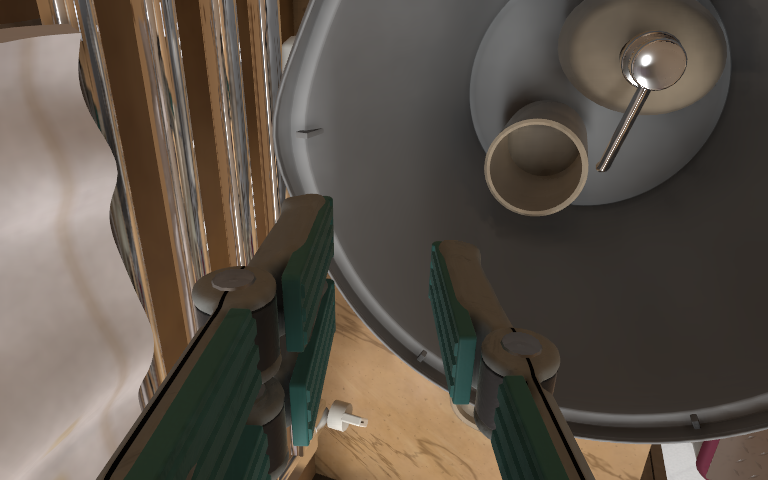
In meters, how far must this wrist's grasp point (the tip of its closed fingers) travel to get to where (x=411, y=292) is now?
0.171

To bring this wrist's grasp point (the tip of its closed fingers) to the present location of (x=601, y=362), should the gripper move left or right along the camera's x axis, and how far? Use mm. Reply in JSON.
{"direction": "right", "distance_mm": 125}

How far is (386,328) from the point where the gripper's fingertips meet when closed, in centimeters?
15.2

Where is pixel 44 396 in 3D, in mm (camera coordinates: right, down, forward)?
(-117, 54, 173)

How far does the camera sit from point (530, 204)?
15.24 inches

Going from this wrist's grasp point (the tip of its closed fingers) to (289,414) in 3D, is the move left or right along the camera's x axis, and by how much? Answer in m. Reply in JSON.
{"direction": "left", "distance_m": 0.022}

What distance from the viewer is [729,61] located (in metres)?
0.384

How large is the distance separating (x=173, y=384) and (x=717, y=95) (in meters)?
0.457

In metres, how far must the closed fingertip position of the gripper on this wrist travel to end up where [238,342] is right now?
0.057

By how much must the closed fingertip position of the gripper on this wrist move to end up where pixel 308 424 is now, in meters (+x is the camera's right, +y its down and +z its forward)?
(-0.016, 0.026, -0.020)

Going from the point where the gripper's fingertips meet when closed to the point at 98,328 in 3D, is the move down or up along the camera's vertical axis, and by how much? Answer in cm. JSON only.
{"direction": "down", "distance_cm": 1.9}

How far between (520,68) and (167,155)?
0.313m

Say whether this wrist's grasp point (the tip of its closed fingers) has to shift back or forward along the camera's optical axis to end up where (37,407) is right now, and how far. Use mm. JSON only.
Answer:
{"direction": "forward", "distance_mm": 39}

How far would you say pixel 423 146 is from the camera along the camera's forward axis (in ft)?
1.227

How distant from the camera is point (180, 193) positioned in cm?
25.5

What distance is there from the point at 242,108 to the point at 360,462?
573 mm

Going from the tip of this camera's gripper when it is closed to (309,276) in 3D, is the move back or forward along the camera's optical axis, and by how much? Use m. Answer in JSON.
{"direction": "back", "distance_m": 0.029}

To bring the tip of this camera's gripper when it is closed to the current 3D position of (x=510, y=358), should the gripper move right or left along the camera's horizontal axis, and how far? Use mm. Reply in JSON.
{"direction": "right", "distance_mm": 24}

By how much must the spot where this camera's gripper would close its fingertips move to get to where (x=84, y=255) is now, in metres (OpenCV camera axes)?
(-0.115, -0.009, 0.061)

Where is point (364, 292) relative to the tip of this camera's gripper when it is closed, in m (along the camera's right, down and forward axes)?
(-0.010, 0.014, 0.146)
